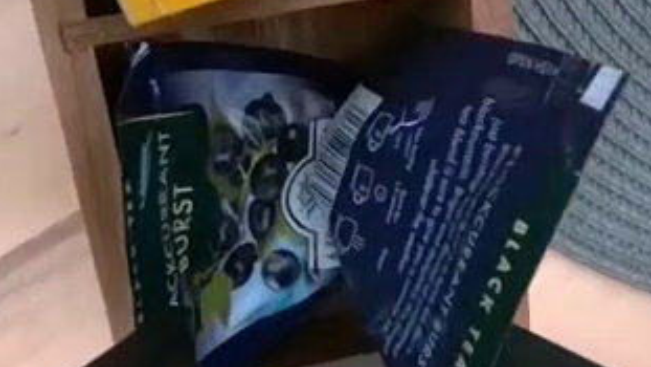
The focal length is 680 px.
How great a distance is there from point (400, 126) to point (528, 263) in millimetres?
30

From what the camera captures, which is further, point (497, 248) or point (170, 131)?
point (170, 131)

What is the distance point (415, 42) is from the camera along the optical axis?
4.50 inches

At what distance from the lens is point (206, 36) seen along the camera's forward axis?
117 mm

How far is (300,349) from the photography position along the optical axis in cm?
12.4

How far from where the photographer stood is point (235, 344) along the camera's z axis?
4.50 inches

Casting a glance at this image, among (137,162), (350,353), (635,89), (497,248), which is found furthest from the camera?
(635,89)

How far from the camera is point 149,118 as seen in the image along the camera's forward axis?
0.11 m

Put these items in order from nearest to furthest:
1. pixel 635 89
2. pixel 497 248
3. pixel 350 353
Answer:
pixel 497 248
pixel 350 353
pixel 635 89

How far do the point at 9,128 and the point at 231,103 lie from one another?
2.68 inches

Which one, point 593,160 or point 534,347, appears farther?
point 593,160

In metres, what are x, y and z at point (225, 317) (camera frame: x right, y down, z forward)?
(-0.017, 0.023, 0.112)

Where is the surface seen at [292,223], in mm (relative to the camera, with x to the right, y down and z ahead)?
(-6, 7, 115)

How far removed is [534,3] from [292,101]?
0.09 m

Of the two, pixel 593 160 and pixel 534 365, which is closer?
pixel 534 365

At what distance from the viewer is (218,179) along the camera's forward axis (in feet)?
0.37

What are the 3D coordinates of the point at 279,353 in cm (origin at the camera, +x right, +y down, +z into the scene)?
(-0.9, 3.1, 12.2)

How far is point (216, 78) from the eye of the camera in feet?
0.37

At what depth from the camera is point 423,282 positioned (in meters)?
0.09

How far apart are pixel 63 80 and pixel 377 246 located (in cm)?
5.3

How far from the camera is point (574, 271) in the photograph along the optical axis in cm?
19.8

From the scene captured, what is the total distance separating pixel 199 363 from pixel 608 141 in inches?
5.16

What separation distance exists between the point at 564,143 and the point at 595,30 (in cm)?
11.9
